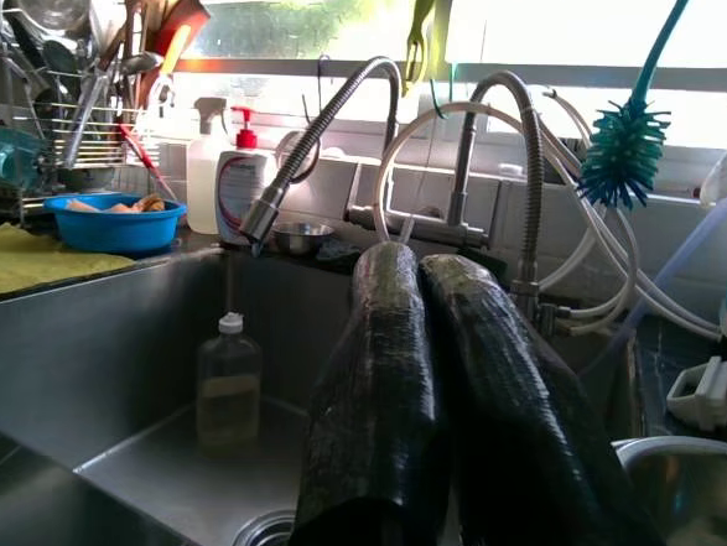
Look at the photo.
Does the surface at 447,104 sit beyond the 420 mm mark from the camera? (Y/N)
Y.
Does the surface at 53,161 sit beyond the 500 mm mark from the camera? (Y/N)
Y.
Does the surface at 645,306 sit beyond the 320 mm mark from the camera? (Y/N)
Y.
Does the surface at 352,173 sit beyond the 900 mm mark from the camera? (Y/N)
N.
Does the surface at 265,228 sit beyond the 700 mm mark from the camera? (Y/N)
N.
Does the surface at 635,448 sit beyond the 480 mm mark from the camera? (Y/N)
N.
